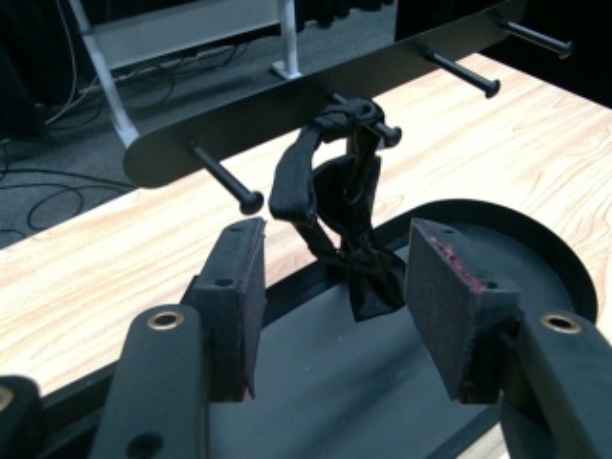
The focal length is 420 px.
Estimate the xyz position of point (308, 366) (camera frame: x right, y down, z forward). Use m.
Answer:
(0.002, 0.096, 0.290)

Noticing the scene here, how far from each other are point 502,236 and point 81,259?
0.37 m

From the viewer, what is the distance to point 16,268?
0.36 metres

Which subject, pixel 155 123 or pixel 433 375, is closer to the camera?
pixel 433 375

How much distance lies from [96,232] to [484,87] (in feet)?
1.14

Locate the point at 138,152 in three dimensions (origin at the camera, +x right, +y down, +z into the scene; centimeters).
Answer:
(-5.8, -2.7, 14.3)

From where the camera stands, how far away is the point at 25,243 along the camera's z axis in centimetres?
37.8

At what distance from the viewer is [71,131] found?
1.60m

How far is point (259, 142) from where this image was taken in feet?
0.57

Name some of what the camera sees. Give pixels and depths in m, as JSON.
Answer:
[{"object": "black strap", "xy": [335, 203], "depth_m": 0.220}]

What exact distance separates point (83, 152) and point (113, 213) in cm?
130.9

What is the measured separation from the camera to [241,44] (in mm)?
2041

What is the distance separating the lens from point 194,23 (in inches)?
58.09

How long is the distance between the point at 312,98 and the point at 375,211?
0.23m

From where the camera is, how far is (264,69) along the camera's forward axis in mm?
1876

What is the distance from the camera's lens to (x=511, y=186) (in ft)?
1.34

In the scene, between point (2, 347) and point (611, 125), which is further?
point (611, 125)

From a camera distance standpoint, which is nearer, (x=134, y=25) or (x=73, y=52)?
(x=134, y=25)
